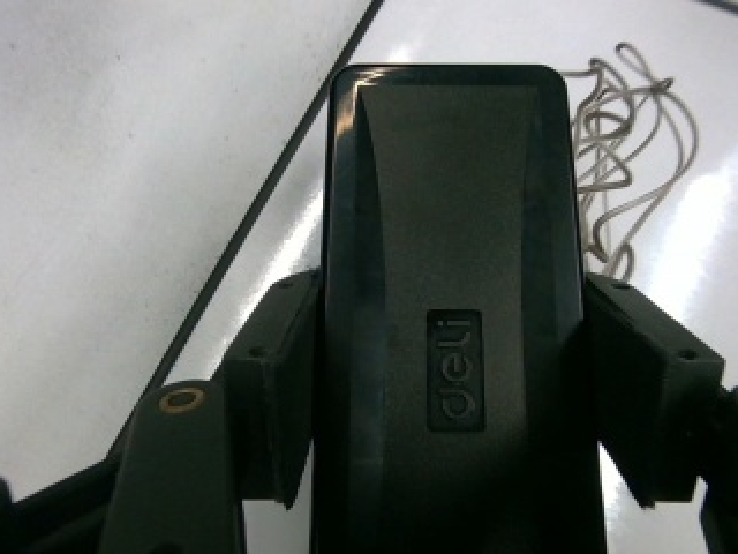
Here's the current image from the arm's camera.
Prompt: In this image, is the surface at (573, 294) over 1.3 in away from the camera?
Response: Yes

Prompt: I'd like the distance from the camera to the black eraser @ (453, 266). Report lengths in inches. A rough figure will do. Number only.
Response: 3

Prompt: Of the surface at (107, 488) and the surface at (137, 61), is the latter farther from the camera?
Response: Yes

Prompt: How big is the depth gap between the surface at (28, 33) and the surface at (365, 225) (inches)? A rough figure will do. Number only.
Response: 3

